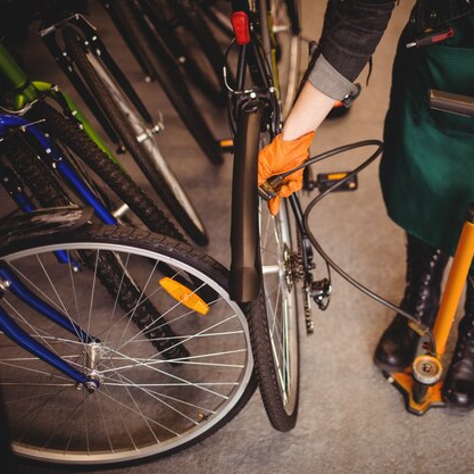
Input: Need the black boot at pixel [414, 304]'s length.
Output: 38 cm
Input: I'd like the distance from the camera to the black boot at pixel [414, 304].
Output: 189 cm
Input: gripper aperture needed for the black boot at pixel [414, 304]?
Output: 10 cm
